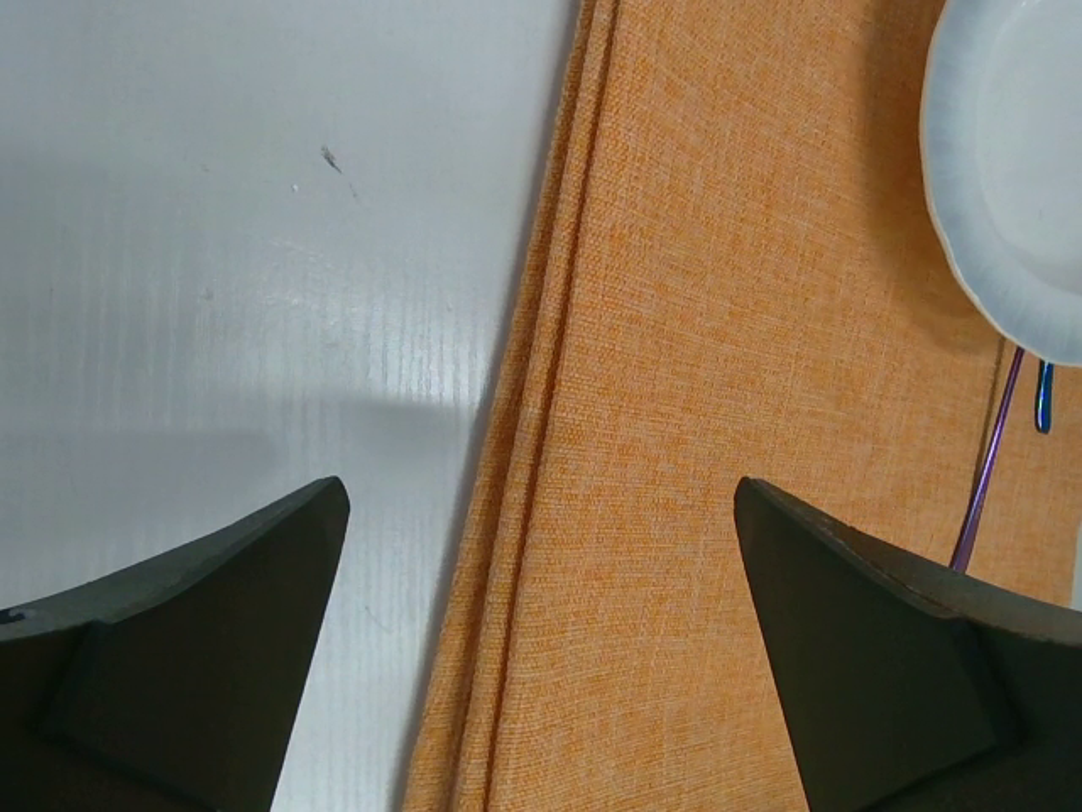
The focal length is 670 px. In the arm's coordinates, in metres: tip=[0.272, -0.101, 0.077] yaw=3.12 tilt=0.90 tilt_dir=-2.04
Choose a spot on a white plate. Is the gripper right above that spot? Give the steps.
White plate: at (1001, 110)
Going straight down, the gripper lands at: (443, 454)
Gap right in the image ~ 0.222 m
Gap up in the image ~ 0.128 m
Image right, in the arm's axes = (cos(yaw), sin(yaw)) = (cos(3.12), sin(3.12)) = (-1.000, 0.022)
Image up, in the arm's axes = (-sin(yaw), cos(yaw)) = (-0.022, -1.000)
Move = gap right * image right + gap up * image up = 0.222 * (-1.000, 0.022) + 0.128 * (-0.022, -1.000) = (-0.225, -0.123) m
New position = tip + move = (0.272, -0.101) + (-0.225, -0.123) = (0.047, -0.224) m
Length of the move = sqrt((-0.225)**2 + (-0.123)**2) = 0.256 m
Lined up (within 0.02 m)? 0.256 >= 0.02, so no
